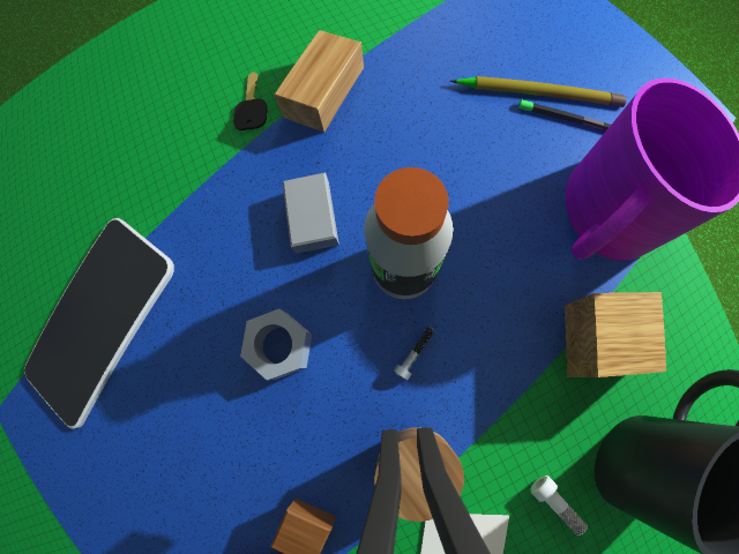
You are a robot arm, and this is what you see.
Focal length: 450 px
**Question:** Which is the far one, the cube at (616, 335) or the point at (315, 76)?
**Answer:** point at (315, 76)

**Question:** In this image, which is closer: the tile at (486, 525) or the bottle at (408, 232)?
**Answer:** bottle

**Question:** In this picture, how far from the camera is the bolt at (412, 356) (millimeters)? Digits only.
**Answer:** 273

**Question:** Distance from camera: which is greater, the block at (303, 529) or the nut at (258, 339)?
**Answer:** nut

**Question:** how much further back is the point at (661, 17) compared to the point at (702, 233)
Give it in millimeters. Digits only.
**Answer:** 179

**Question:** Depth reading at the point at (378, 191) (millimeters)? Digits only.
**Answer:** 181

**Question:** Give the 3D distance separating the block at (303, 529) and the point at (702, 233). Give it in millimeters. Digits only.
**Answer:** 1390

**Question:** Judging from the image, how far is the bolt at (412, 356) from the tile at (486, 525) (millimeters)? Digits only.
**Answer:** 124

